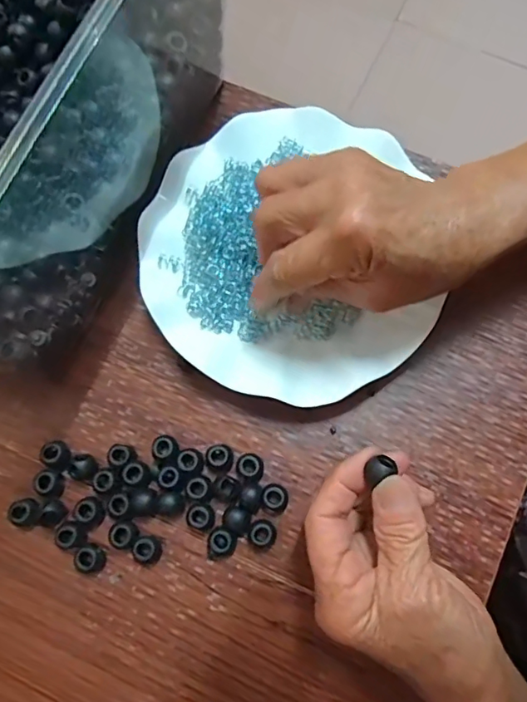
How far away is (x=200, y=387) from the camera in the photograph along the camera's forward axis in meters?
0.308

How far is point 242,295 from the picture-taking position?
309mm

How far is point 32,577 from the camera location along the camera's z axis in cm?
28.3

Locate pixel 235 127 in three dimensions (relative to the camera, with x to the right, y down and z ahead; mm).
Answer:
(-17, -144, 336)

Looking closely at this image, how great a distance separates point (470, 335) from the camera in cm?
30.7

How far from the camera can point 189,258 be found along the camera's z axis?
313 millimetres

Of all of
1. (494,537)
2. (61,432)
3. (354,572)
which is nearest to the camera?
(354,572)

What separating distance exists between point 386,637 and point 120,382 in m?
0.203

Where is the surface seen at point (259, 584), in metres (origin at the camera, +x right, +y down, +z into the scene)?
(-0.002, 0.129, 0.275)

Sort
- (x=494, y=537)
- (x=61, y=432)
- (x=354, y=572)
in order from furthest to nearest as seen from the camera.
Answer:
(x=61, y=432) → (x=494, y=537) → (x=354, y=572)

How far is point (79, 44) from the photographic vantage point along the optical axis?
0.673 feet

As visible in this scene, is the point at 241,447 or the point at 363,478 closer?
the point at 363,478

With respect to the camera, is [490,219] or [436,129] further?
[436,129]

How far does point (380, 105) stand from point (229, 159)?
1008mm

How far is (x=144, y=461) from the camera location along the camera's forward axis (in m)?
0.293

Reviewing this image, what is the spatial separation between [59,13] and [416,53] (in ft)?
3.180

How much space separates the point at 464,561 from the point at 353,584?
92mm

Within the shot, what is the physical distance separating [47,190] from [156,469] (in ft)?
0.573

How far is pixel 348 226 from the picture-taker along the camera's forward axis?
21.3 cm

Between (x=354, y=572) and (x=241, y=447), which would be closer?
(x=354, y=572)

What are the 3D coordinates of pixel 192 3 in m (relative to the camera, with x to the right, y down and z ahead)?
(-0.042, -0.207, 0.315)

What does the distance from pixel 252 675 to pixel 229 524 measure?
0.260 feet

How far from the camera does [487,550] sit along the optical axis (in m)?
0.274
